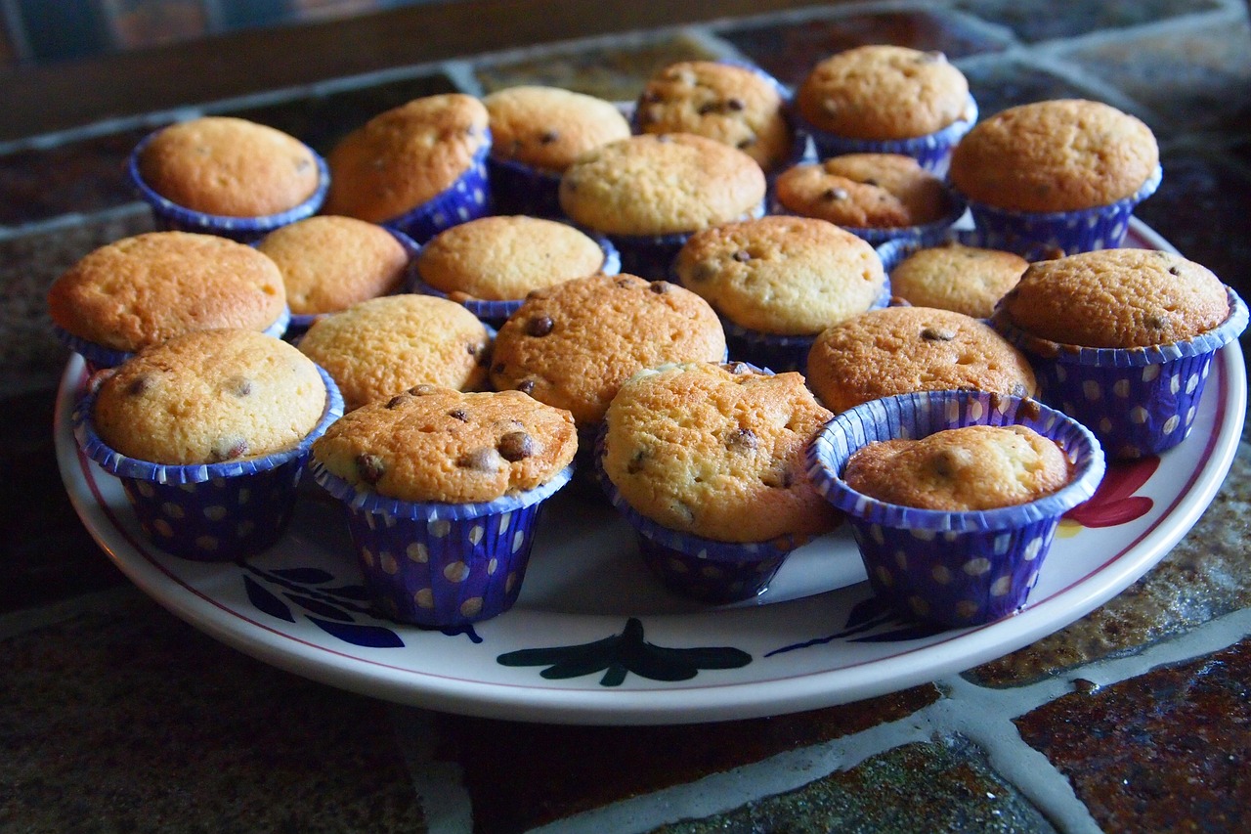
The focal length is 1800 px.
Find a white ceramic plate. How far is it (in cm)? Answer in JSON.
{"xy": [633, 625], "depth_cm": 44.7}
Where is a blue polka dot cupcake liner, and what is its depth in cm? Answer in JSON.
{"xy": [951, 541], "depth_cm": 42.1}
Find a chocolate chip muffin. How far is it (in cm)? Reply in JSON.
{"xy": [448, 445], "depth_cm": 44.4}
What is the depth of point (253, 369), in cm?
47.9
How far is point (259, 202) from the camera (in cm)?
60.4
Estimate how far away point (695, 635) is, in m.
0.442
